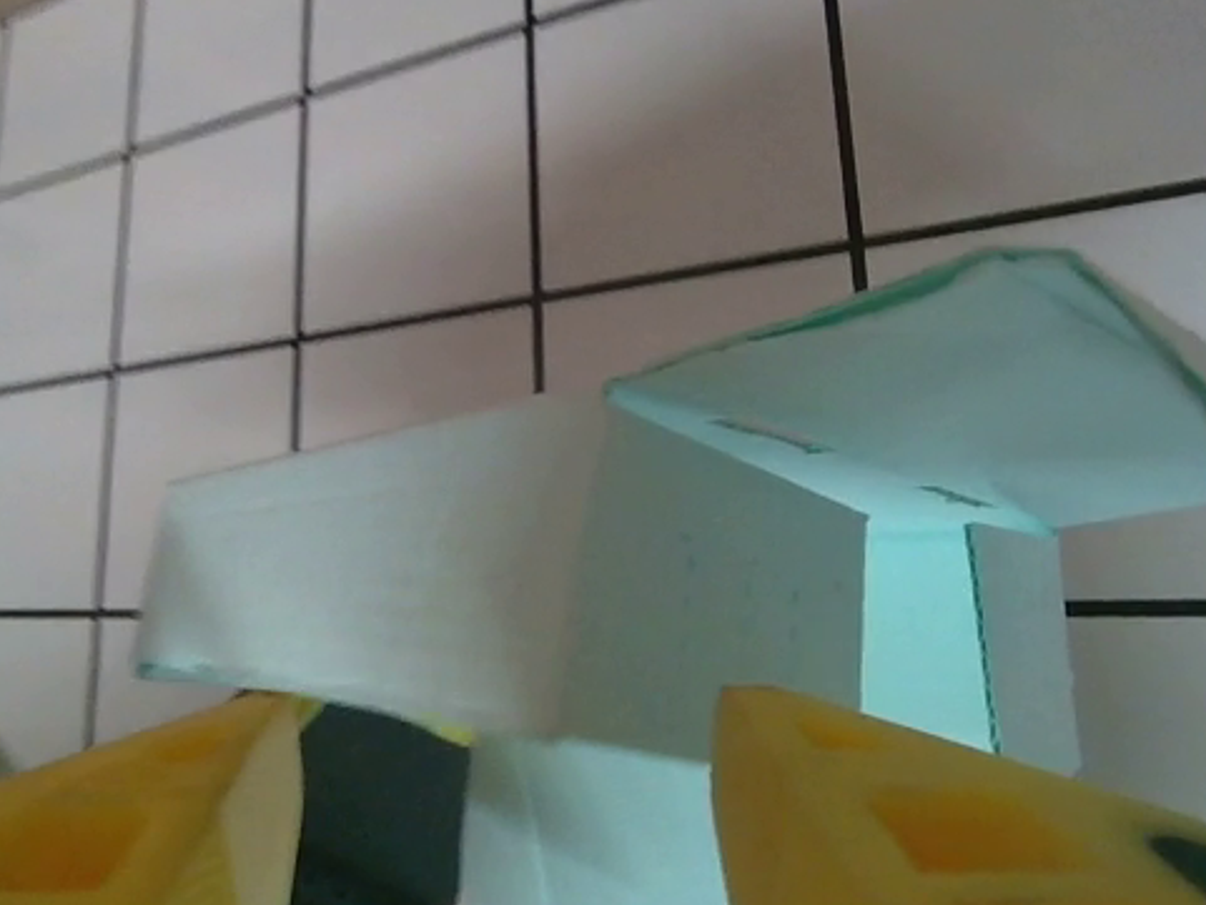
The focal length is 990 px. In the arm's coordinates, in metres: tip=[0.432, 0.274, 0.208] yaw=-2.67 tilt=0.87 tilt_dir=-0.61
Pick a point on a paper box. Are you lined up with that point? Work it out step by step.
Paper box: pixel (507, 560)
Spot straight below the gripper: (549, 739)
Offset right in the picture ≈ -0.008 m
Offset up in the picture ≈ 0.020 m
Picture right, in the arm's axes = (cos(yaw), sin(yaw)) = (cos(-2.67), sin(-2.67)) = (-0.891, -0.454)
Picture up, in the arm's axes = (-sin(yaw), cos(yaw)) = (0.454, -0.891)
Move = offset right * picture right + offset up * picture up = -0.008 * (-0.891, -0.454) + 0.020 * (0.454, -0.891) = (0.016, -0.014) m
Target = tip + move = (0.432, 0.274) + (0.016, -0.014) = (0.448, 0.260) m
Length of the move = sqrt(0.016^2 + (-0.014)^2) = 0.021 m
Lined up (within 0.02 m)? 0.021 >= 0.02, so no
